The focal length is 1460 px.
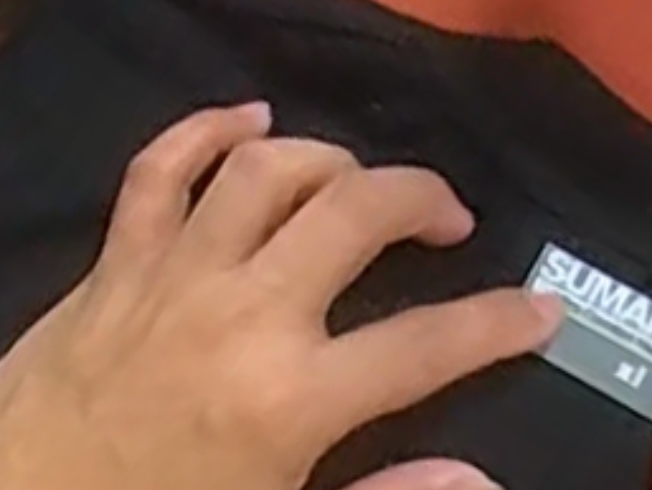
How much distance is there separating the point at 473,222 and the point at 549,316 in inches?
1.30

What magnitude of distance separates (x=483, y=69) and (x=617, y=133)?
4.1cm

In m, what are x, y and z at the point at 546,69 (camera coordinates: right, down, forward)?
(0.061, -0.048, 0.402)

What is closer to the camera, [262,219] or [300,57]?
[262,219]

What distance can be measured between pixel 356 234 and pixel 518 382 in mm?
66

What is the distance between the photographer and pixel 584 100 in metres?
0.403

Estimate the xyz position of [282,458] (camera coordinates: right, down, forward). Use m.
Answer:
(-0.010, 0.050, 0.350)

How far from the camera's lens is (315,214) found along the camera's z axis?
367mm

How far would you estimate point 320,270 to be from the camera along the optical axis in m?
0.362

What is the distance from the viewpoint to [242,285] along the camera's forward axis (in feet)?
1.182

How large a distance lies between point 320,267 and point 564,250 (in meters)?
0.077

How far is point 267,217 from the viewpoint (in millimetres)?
369

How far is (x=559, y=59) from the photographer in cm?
40.2

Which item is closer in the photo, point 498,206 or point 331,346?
point 331,346

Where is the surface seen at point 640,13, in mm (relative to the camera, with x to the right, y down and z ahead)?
(91, -67, 422)

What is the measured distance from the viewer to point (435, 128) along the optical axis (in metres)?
0.403

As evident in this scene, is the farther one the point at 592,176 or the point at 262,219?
the point at 592,176

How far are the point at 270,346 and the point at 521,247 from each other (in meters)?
0.086

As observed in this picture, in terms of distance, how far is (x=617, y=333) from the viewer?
397 mm

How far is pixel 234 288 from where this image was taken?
0.361 m

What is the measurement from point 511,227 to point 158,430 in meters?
0.117
